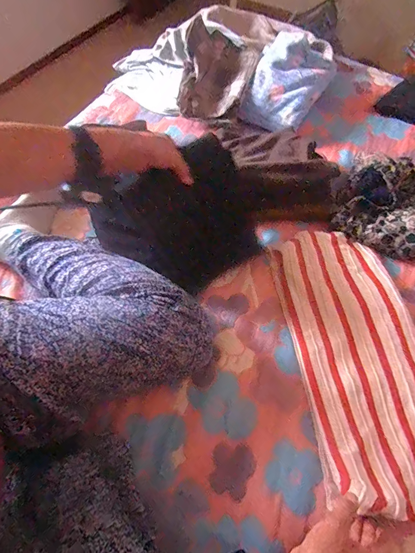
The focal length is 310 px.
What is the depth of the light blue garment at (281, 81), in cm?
82.2
